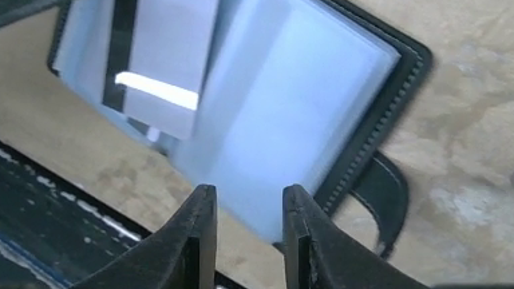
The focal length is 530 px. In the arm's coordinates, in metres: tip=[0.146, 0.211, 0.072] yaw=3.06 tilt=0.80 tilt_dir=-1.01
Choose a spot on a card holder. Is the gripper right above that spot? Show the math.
Card holder: pixel (312, 79)
Spot straight below the gripper: (328, 147)
Gap right in the picture ≈ -0.007 m
Gap up in the picture ≈ 0.026 m
Picture right, in the arm's axes = (cos(yaw), sin(yaw)) = (cos(3.06), sin(3.06)) = (-0.997, 0.082)
Picture up, in the arm's axes = (-sin(yaw), cos(yaw)) = (-0.082, -0.997)
Move = gap right * picture right + gap up * picture up = -0.007 * (-0.997, 0.082) + 0.026 * (-0.082, -0.997) = (0.005, -0.026) m
Target = tip + move = (0.146, 0.211) + (0.005, -0.026) = (0.151, 0.185) m
Length of the move = sqrt(0.005^2 + (-0.026)^2) = 0.026 m
Lined up (within 0.02 m)? 0.026 >= 0.02, so no
